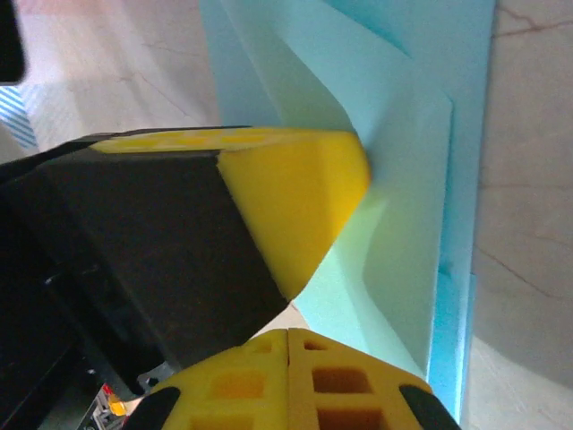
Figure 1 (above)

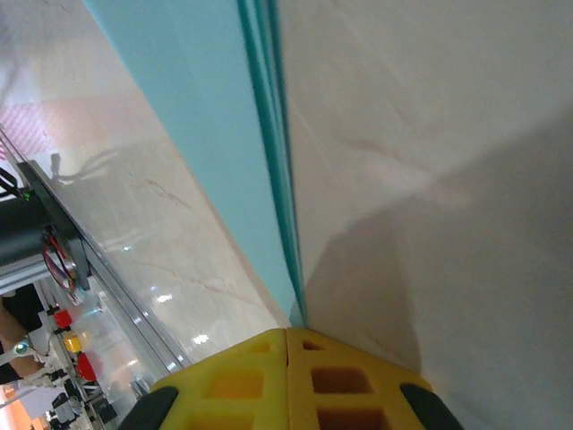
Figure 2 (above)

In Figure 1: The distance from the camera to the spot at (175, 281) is 72 millimetres.
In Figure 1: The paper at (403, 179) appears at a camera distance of 87 millimetres.
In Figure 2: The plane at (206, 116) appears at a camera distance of 85 millimetres.
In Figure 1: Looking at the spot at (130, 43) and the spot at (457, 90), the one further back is the spot at (130, 43).
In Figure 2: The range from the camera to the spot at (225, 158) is 86 millimetres.
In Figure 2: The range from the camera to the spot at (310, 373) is 68 millimetres.
